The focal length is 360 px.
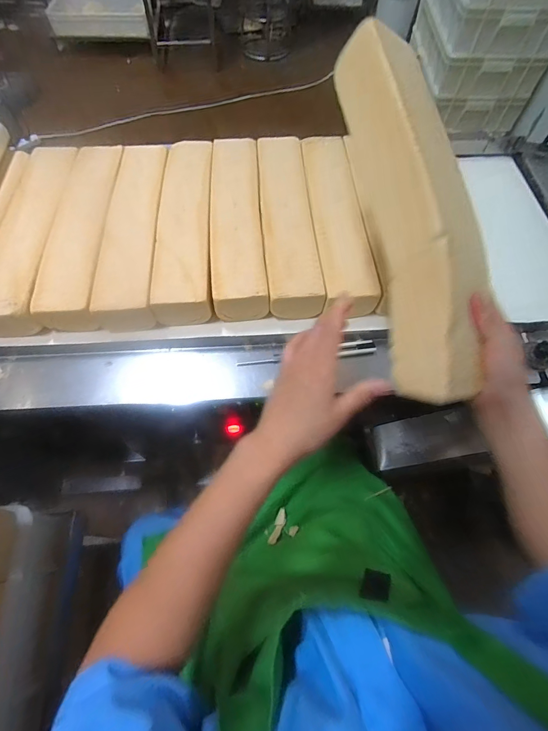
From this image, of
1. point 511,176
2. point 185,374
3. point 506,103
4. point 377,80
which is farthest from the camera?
point 506,103

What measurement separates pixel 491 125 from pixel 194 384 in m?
1.787

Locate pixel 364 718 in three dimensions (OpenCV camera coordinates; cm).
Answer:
(5.8, 22.6, 23.0)

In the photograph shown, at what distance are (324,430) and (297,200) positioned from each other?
412 mm

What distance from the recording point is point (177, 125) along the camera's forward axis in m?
2.025

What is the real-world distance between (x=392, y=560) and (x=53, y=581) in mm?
508

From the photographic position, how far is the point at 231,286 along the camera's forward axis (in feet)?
1.607

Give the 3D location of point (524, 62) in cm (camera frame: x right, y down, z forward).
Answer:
(93.2, -112.6, 133.3)

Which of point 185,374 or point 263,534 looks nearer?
point 185,374

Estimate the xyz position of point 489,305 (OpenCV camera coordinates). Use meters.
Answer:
(0.197, -0.055, 0.328)

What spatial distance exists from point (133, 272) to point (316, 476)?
42.9cm

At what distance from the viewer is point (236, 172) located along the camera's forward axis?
60.0 cm

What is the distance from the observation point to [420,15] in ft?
5.481

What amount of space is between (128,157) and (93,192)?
0.316 ft

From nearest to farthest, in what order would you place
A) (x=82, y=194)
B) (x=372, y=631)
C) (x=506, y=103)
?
(x=372, y=631) < (x=82, y=194) < (x=506, y=103)

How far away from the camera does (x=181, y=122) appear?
2.025 metres

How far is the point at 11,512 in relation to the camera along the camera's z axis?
0.485 m

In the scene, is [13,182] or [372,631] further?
[13,182]

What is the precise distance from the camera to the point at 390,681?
246 mm

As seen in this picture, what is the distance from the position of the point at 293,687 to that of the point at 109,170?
2.308 feet

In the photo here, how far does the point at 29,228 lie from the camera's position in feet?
1.768

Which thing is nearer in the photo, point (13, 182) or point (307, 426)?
point (307, 426)

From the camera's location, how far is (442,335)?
0.297 metres
